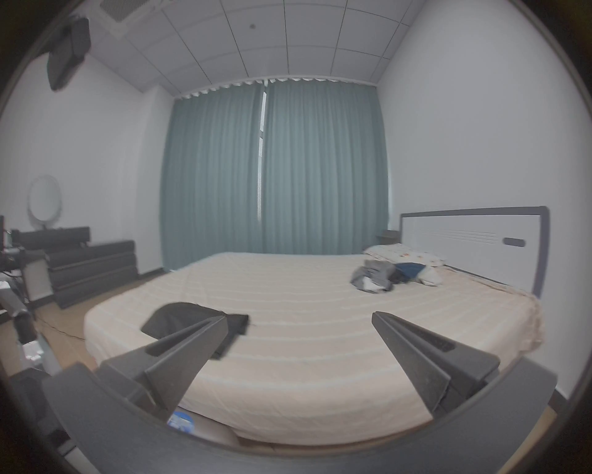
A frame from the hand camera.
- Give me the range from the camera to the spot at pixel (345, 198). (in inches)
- 76.0 in
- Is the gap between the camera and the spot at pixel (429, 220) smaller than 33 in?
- nope
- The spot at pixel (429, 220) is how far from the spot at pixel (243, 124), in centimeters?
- 245.6 cm
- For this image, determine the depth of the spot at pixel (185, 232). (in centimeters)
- 202.9 cm
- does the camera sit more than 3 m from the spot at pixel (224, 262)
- nope
